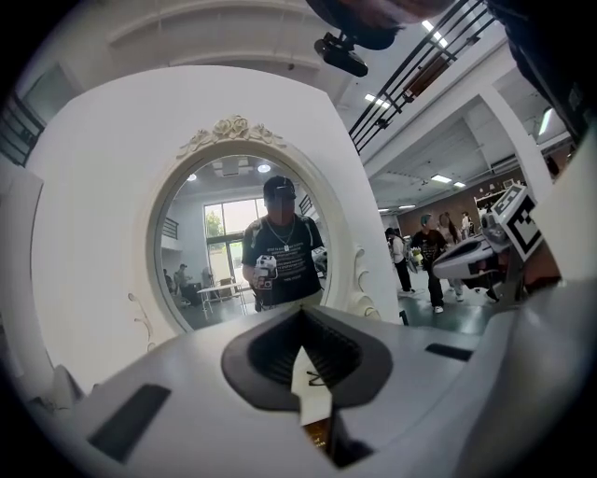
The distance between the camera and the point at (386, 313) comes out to 41.3cm.
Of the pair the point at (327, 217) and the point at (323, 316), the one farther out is the point at (327, 217).
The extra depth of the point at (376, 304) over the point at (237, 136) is 9.4cm.
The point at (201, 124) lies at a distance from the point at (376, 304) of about 76.8cm.
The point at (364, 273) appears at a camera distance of 35.8cm.
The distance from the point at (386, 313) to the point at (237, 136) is 71.7cm.
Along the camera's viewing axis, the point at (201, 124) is 28.5cm out.
